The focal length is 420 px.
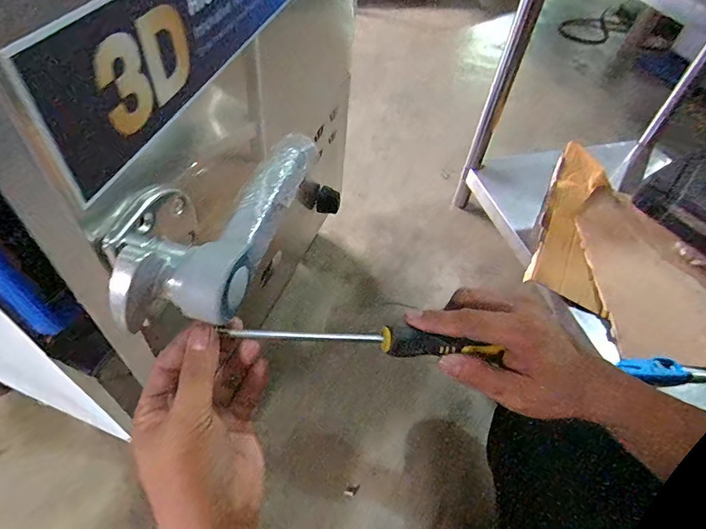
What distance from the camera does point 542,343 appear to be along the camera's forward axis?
1.016ft

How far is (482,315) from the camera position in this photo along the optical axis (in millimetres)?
318

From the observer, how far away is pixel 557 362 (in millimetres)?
312

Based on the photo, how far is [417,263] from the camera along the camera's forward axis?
3.673 ft

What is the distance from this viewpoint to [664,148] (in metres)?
1.220

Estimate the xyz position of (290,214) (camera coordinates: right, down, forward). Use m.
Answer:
(-0.158, -0.128, 1.063)

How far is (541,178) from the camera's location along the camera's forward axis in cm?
111.4

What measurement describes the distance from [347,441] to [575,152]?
970 mm

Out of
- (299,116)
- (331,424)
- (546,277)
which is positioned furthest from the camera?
(299,116)

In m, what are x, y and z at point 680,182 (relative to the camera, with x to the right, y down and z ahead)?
(0.782, -0.198, 0.995)

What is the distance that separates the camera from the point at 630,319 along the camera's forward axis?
924mm

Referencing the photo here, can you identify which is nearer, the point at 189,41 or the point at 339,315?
the point at 189,41

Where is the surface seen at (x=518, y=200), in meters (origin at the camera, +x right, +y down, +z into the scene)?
(0.426, -0.166, 1.075)

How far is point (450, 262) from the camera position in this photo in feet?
3.704

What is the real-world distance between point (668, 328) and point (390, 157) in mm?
859

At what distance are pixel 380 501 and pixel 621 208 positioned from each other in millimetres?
880

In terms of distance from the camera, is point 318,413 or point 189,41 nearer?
point 189,41

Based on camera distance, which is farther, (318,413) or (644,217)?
(644,217)

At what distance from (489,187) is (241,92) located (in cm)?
79.5

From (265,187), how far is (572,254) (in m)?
0.855

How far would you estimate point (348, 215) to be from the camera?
1.167m

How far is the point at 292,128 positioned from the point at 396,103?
1.407ft

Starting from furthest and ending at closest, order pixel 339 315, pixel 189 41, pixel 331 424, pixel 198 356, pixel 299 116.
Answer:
pixel 299 116 → pixel 339 315 → pixel 331 424 → pixel 198 356 → pixel 189 41
